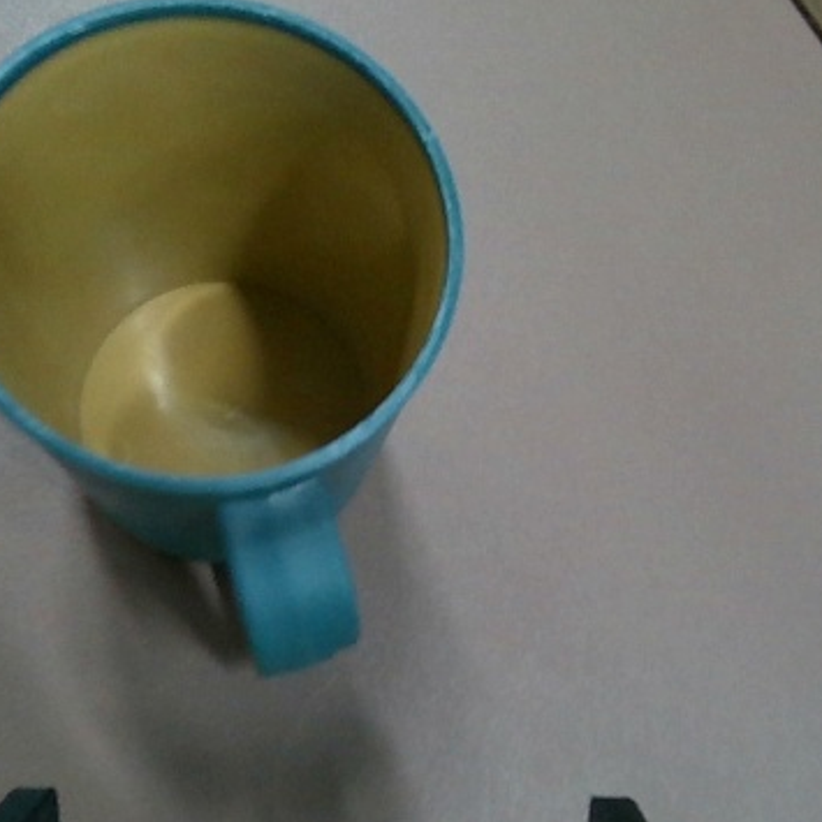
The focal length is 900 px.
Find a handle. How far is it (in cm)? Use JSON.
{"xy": [285, 552], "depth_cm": 14.0}
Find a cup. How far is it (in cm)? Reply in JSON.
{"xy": [193, 228], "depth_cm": 20.6}
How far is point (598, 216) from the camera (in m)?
0.255
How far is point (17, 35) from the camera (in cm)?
24.4
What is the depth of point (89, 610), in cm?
21.4
